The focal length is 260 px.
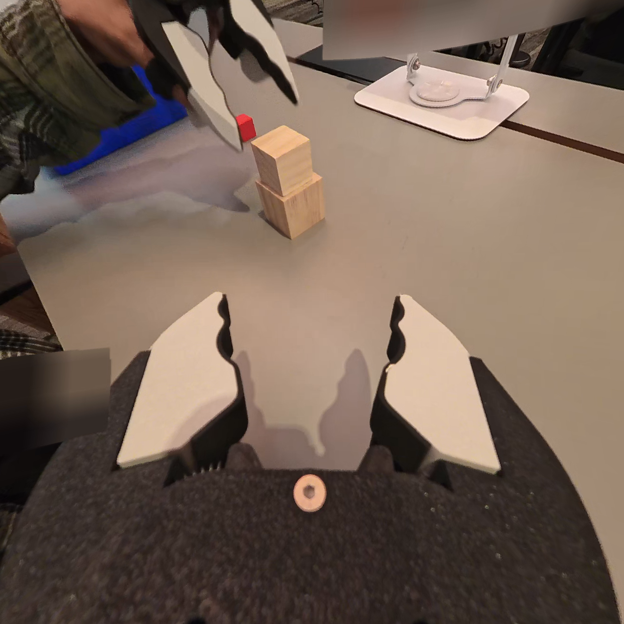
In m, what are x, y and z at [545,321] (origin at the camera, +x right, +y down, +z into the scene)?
(0.196, 0.008, 0.221)

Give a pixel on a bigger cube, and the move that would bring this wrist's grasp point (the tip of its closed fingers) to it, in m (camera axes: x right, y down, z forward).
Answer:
[293, 209], offset (-0.019, -0.096, 0.123)

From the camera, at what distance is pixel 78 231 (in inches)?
13.37

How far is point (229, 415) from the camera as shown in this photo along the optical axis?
0.222ft

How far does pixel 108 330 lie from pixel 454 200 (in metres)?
0.396

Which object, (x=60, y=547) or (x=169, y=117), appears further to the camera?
(x=169, y=117)

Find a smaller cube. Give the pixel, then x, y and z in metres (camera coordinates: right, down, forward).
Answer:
[282, 159], at (-0.026, -0.133, 0.227)

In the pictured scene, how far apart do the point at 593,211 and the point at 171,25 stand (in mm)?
424

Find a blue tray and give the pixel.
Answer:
[121, 132]

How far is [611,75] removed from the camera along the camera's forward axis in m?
0.728

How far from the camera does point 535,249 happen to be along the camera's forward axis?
0.258 meters

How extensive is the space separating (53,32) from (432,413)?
0.382 meters

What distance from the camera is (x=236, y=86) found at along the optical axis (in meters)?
0.514

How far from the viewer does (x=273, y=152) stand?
0.228 m

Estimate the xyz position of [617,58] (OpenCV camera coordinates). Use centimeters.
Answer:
(83.4, -69.0, 71.3)

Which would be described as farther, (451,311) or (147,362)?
(451,311)

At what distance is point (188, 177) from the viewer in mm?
377

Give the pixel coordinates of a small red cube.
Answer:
[245,126]

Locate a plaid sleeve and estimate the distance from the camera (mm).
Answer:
(44, 87), 239 mm

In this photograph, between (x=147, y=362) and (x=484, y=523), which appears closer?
(x=484, y=523)

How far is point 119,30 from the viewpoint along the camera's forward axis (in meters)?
0.214

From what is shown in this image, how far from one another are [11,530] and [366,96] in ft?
2.112
